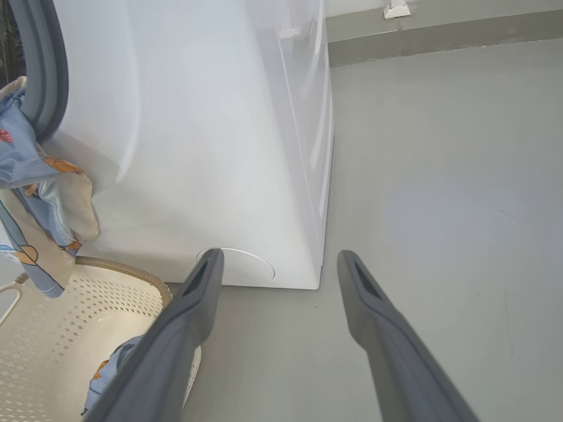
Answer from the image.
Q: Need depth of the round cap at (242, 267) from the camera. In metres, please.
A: Somewhere near 0.375 m.
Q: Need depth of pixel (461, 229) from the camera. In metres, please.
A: Somewhere near 0.439 m.
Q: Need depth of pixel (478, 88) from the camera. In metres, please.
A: Somewhere near 0.657 m.
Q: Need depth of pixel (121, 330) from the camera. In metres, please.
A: Somewhere near 0.452 m.
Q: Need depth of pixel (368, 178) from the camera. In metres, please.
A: Somewhere near 0.547 m.
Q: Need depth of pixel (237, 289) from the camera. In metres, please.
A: Somewhere near 0.454 m.
